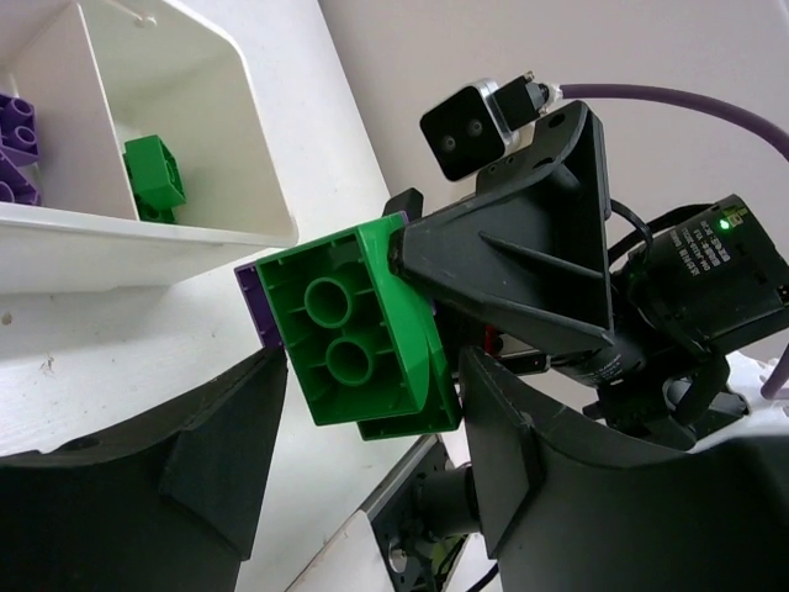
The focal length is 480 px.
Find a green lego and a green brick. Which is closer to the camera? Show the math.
Green lego: pixel (152, 167), depth ≈ 26.9 cm
Green brick: pixel (351, 321), depth ≈ 12.9 cm
Comparison: 12.9 < 26.9
Answer: green brick
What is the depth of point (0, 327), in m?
0.218
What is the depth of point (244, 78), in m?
0.295
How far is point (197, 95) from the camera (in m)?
0.305
